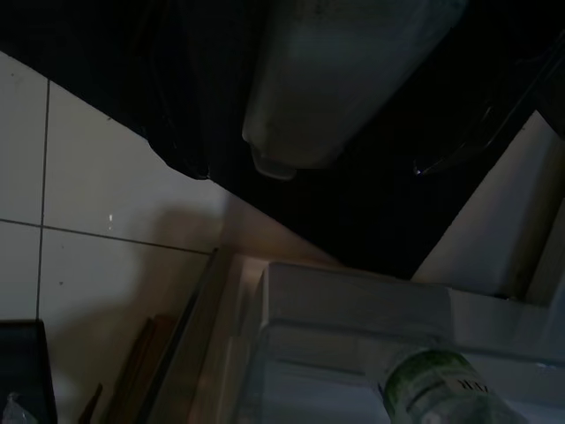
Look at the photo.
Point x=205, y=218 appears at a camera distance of 0.571m.
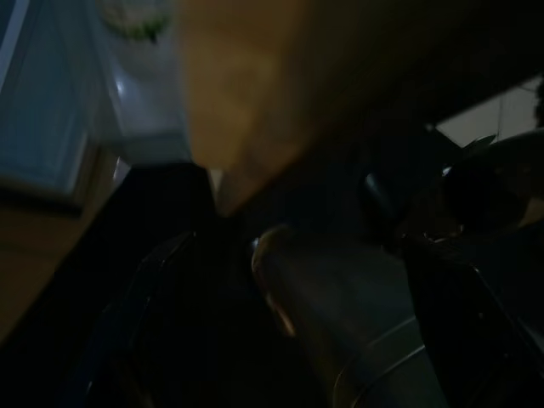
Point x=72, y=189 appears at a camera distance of 0.539m.
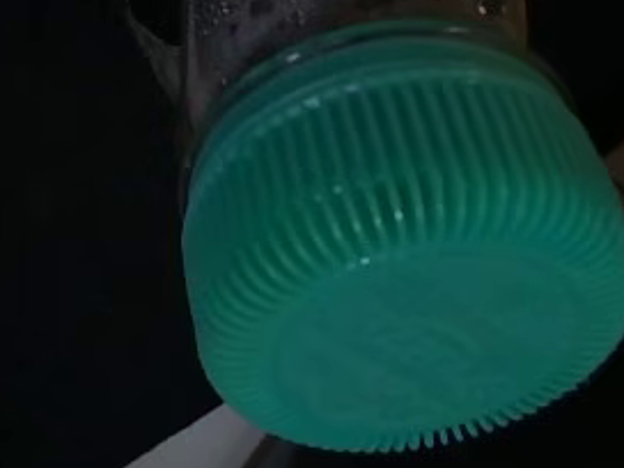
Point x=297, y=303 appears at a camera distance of 0.066m.
